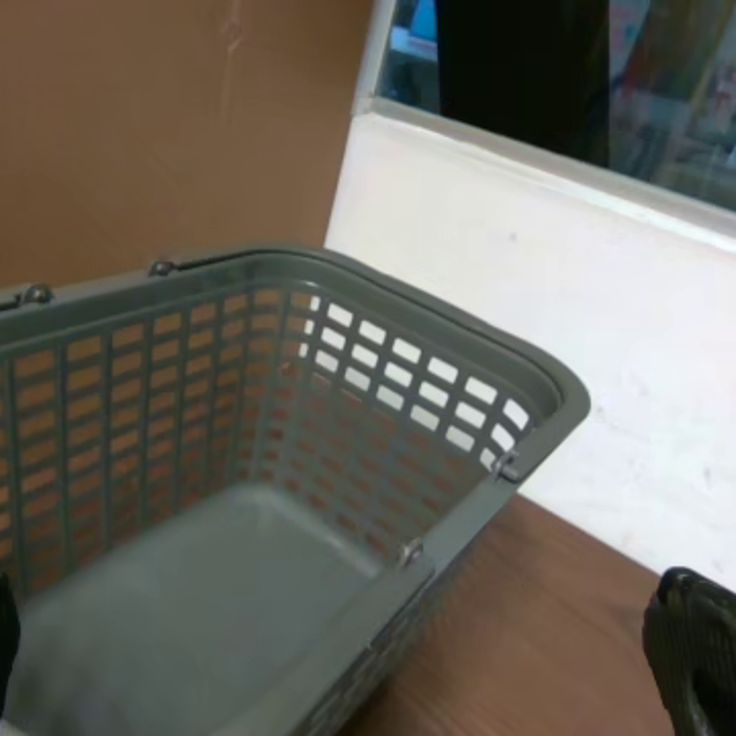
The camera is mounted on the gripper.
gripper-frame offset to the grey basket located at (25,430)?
left 199 millimeters; down 155 millimeters; forward 302 millimeters
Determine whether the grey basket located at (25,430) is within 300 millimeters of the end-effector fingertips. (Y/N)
N
